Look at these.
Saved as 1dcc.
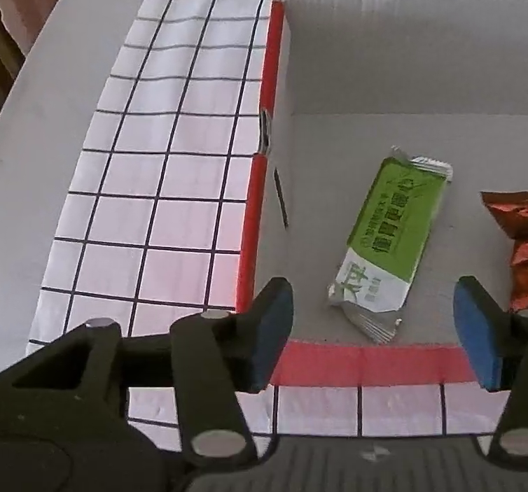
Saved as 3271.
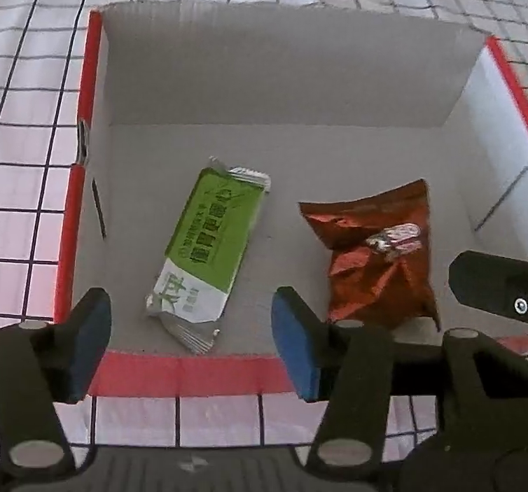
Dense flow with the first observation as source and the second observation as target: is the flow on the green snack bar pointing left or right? left
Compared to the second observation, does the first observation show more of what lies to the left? yes
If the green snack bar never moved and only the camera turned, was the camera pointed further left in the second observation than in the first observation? no
